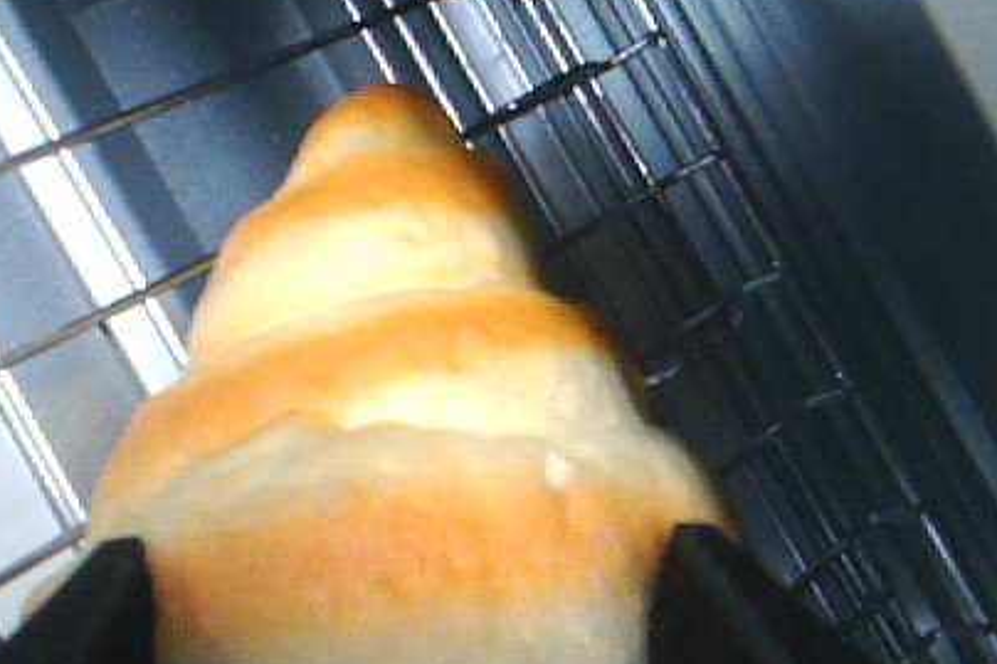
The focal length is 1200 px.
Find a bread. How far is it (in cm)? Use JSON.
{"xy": [403, 499], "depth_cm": 11.1}
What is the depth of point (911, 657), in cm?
27.5
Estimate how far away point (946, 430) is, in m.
0.289
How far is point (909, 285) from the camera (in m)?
0.283
